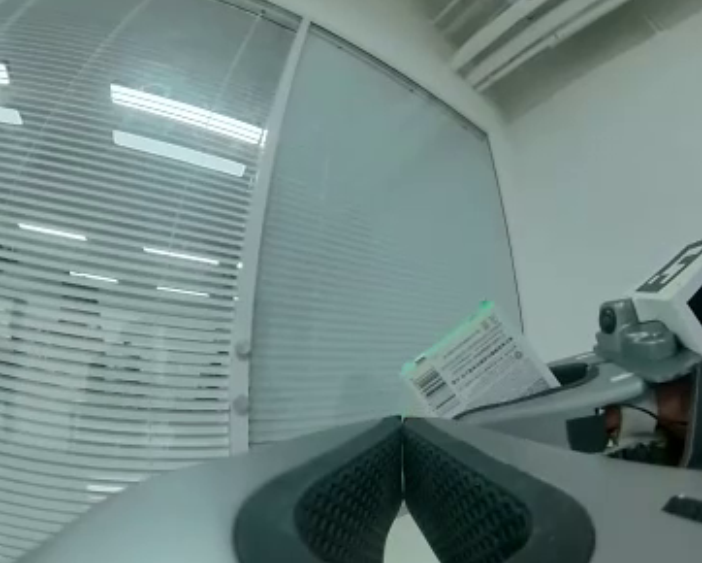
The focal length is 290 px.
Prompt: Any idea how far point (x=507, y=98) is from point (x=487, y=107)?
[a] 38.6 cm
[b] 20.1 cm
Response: [b]

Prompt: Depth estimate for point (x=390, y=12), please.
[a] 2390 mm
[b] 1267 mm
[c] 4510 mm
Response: [b]

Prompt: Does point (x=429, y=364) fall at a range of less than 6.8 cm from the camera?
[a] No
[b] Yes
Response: [a]

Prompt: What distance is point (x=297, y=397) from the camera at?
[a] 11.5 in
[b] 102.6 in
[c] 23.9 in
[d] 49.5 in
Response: [c]

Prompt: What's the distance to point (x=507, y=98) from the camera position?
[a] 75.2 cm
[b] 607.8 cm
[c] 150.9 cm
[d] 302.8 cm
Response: [c]

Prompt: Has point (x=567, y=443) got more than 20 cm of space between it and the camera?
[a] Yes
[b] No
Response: [b]

